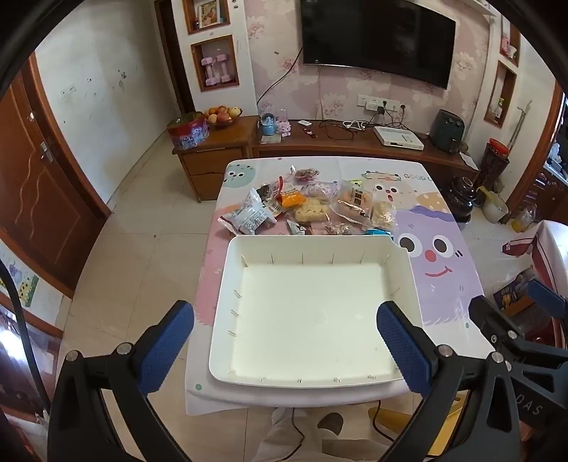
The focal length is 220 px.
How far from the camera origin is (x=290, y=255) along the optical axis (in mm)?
415

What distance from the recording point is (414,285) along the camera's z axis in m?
0.301

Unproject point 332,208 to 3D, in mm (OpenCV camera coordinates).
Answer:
(110, -72, 468)

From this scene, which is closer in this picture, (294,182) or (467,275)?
(467,275)

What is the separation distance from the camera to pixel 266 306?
1.279ft

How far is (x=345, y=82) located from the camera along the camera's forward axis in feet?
3.889

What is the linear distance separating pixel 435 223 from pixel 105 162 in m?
2.433

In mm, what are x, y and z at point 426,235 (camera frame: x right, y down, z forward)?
(354, -14, 455)

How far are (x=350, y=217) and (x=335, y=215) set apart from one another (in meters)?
0.034

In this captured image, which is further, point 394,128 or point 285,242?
point 394,128

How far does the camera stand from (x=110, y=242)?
138.9 cm

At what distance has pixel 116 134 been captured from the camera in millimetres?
1531

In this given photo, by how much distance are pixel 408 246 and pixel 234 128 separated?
1215mm

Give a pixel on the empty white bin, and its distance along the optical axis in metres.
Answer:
(400, 259), 0.353 metres

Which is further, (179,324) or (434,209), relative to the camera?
(434,209)

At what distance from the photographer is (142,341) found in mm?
70

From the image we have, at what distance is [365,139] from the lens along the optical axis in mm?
1282

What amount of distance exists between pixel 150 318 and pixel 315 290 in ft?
3.571
